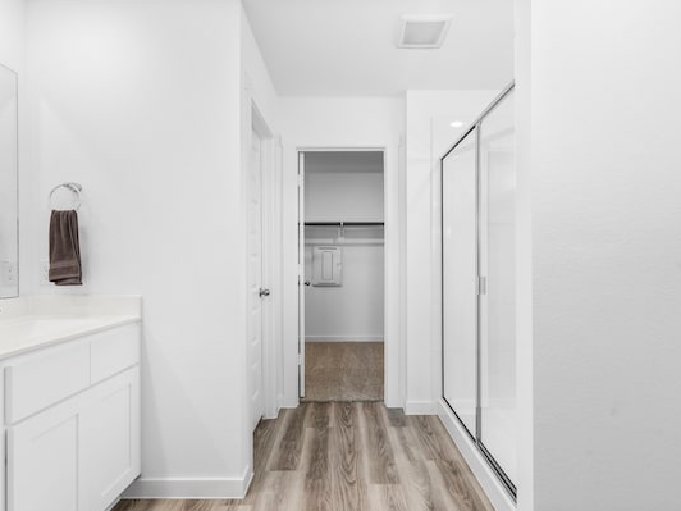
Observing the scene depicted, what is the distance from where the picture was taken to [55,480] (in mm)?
1690

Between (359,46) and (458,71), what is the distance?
2.71ft

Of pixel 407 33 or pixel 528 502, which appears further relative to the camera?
pixel 407 33

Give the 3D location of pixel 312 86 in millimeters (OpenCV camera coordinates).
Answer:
(-204, -1261, 3611)

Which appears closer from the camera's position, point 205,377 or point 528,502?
point 528,502

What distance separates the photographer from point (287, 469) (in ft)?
8.71

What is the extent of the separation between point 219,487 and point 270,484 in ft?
0.93

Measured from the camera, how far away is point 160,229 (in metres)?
2.34

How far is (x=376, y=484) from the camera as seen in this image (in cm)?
244

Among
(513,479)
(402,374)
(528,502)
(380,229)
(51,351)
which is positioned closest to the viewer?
(528,502)

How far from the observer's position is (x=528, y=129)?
1317 millimetres

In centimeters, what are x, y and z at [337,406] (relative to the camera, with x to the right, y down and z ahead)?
(-2, 120, 381)

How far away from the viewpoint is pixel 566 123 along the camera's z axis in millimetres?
1302

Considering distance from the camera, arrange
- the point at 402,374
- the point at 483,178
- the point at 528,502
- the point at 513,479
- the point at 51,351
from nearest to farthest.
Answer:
the point at 528,502
the point at 51,351
the point at 513,479
the point at 483,178
the point at 402,374

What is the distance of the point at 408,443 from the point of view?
3025mm

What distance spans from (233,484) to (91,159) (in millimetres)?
1707

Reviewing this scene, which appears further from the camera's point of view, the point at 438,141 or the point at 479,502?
the point at 438,141

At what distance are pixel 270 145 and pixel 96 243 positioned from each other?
1.59 m

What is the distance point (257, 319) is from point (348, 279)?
3.65 m

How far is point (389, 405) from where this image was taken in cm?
380

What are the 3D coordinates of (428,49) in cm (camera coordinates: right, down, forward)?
(54, -127, 297)

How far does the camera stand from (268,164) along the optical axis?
354cm

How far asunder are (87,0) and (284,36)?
1008 millimetres
